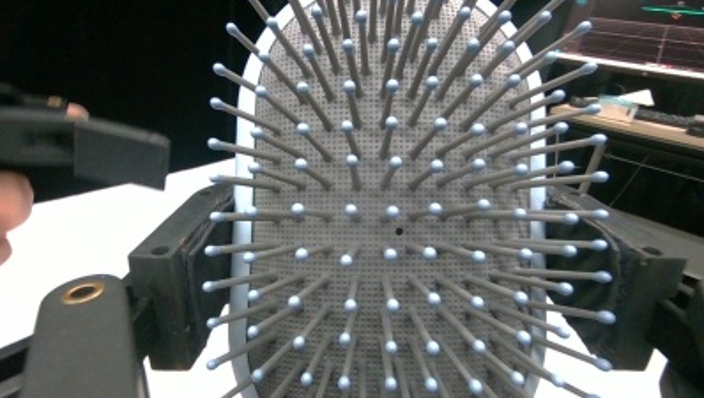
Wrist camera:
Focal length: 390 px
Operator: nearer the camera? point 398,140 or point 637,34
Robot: Point 398,140 is nearer the lens.
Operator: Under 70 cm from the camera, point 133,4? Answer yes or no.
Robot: No
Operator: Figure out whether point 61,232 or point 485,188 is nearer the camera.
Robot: Pretty sure it's point 485,188.
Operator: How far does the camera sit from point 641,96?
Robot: Looks like 106.5 cm.
